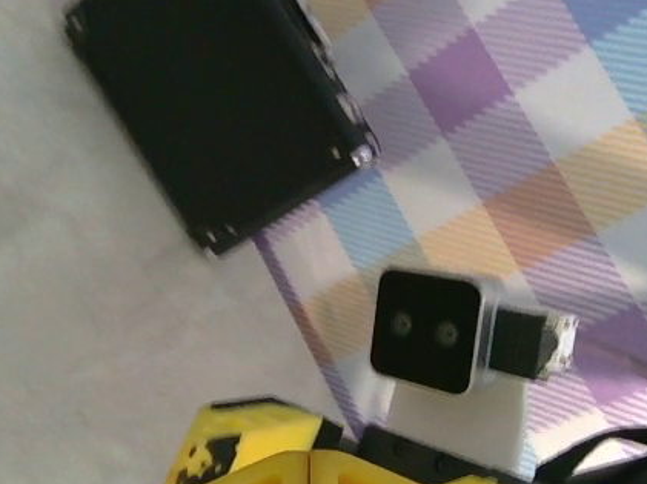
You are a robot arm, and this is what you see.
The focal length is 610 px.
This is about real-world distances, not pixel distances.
| Euclidean distance the spot at <86, 266> to the spot at <237, 189> | 165 millimeters |
| proximity winner the spot at <295, 46> vs the spot at <197, 454> | the spot at <197, 454> |
| the spot at <114, 444> depth value | 429 millimeters |
